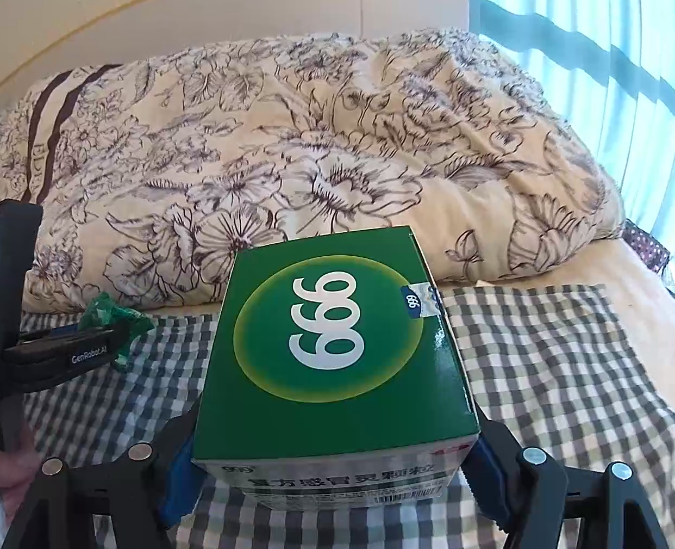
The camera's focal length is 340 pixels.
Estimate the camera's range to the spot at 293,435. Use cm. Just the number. 7.6
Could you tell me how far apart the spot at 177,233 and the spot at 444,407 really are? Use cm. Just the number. 28.6
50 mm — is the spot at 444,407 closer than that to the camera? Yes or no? no
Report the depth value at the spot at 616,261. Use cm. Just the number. 31.9
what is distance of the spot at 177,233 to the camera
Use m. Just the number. 0.289
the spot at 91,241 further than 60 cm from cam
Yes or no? no
